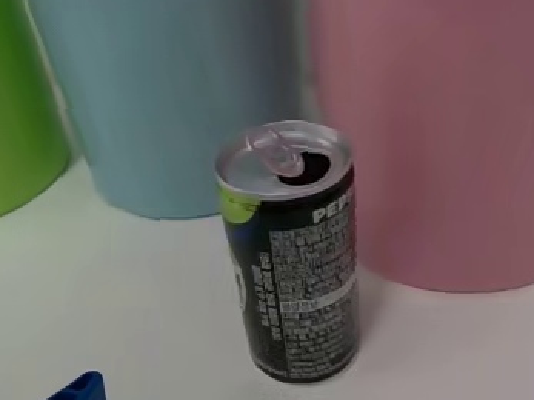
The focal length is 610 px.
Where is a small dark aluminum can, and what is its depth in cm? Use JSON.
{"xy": [293, 254], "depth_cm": 22.0}
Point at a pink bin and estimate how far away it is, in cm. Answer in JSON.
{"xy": [485, 8], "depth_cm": 22.1}
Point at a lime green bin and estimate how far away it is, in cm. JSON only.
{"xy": [2, 86], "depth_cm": 36.2}
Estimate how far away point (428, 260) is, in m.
0.300
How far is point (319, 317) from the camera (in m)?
0.242
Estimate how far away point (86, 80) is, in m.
0.327
